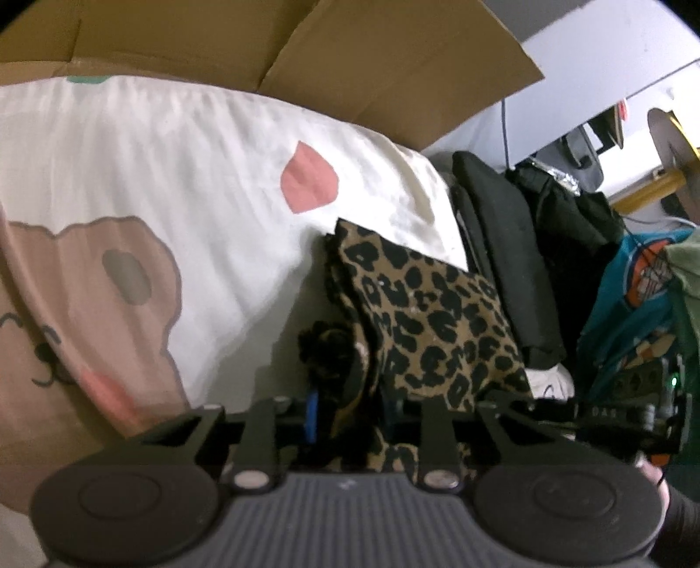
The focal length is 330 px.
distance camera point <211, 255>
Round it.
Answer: Around 16 cm
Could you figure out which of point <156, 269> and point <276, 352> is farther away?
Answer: Point <276, 352>
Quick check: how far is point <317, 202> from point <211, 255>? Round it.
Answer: Around 9 cm
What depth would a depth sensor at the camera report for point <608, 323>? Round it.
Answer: Around 45 cm
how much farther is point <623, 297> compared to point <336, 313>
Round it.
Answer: Around 22 cm
